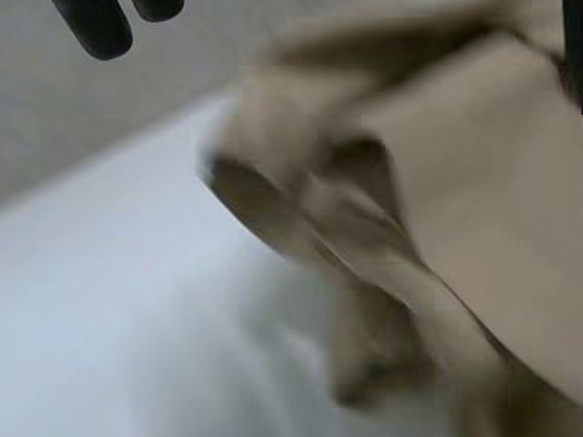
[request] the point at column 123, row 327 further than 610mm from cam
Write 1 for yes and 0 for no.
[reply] 0
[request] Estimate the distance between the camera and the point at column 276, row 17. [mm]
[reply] ~696mm
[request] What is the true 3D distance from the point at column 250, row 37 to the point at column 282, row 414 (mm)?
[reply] ~482mm
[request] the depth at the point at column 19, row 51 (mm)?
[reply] ~611mm
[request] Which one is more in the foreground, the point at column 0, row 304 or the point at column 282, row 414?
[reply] the point at column 282, row 414
